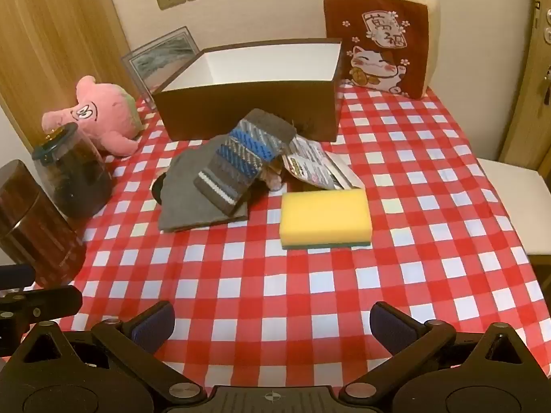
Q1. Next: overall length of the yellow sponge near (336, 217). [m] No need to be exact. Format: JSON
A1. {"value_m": 0.11}

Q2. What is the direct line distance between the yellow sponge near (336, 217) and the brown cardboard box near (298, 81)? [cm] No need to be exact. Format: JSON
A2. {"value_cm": 23}

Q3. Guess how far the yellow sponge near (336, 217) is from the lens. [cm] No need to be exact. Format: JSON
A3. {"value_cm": 35}

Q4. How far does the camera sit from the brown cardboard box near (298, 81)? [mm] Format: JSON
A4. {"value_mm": 419}

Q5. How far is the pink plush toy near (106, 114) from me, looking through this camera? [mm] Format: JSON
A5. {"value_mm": 522}

